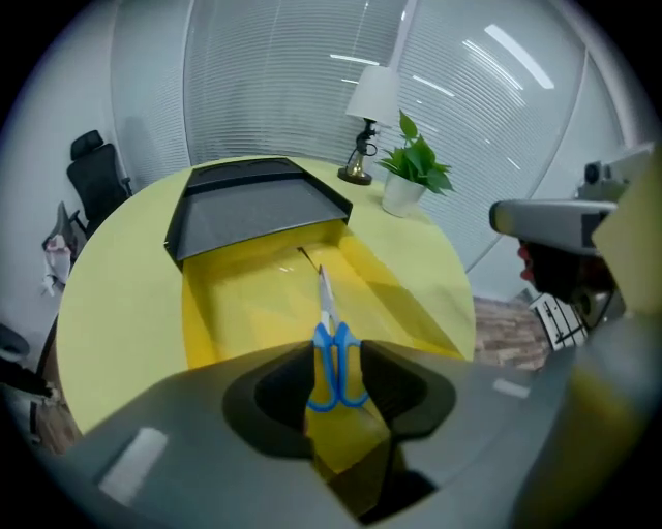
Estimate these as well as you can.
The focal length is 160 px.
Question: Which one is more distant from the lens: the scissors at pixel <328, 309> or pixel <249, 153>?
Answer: Pixel <249, 153>.

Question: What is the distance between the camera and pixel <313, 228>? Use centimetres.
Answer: Approx. 20.5 cm.

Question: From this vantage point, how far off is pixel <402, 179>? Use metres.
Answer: Approx. 0.300 m.

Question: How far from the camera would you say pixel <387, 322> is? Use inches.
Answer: Approx. 6.5 in.

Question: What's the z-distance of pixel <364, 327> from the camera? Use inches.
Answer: Approx. 6.3 in.

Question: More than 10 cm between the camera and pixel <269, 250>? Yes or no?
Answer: Yes.

